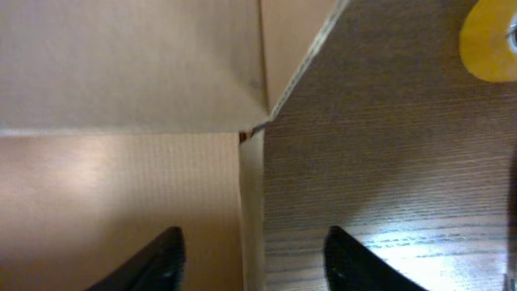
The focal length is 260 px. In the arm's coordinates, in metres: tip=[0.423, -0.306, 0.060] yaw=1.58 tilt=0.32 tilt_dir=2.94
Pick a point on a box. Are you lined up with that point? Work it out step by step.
Box: pixel (171, 170)
Where the gripper would land: (251, 186)
Error right in the picture ≈ -0.047 m
Error up in the picture ≈ 0.011 m
Picture right, in the arm's axes = (cos(yaw), sin(yaw)) = (cos(1.58), sin(1.58)) = (-0.009, 1.000)
Picture up, in the arm's axes = (-sin(yaw), cos(yaw)) = (-1.000, -0.009)
Move = error right * picture right + error up * picture up = -0.047 * (-0.009, 1.000) + 0.011 * (-1.000, -0.009) = (-0.011, -0.047) m
New position = tip + move = (0.423, -0.306) + (-0.011, -0.047) = (0.412, -0.353) m
Length of the move = sqrt((-0.011)^2 + (-0.047)^2) = 0.048 m
Lined up (within 0.02 m)? 0.048 >= 0.02, so no
